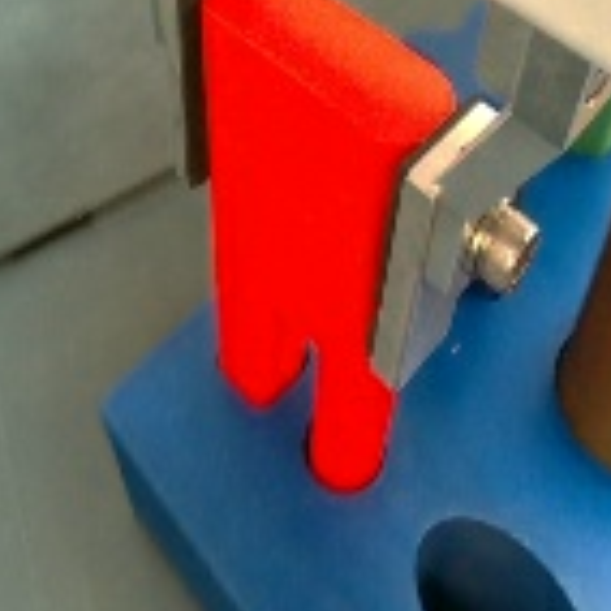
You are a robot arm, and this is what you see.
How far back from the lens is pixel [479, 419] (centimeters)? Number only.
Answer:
18.7
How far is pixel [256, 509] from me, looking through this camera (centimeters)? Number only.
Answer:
17.5
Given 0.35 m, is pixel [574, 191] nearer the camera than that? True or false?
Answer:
True
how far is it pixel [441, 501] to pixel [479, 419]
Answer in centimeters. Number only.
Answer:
2.3
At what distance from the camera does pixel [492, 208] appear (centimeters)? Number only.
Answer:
10.9
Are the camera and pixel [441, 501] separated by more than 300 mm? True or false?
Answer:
False
